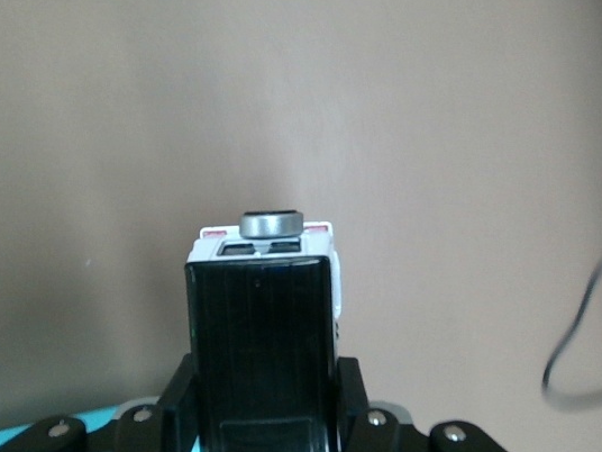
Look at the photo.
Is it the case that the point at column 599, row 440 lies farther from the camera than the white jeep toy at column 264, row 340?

yes

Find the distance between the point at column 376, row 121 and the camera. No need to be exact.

approx. 344 mm

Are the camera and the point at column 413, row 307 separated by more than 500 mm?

no

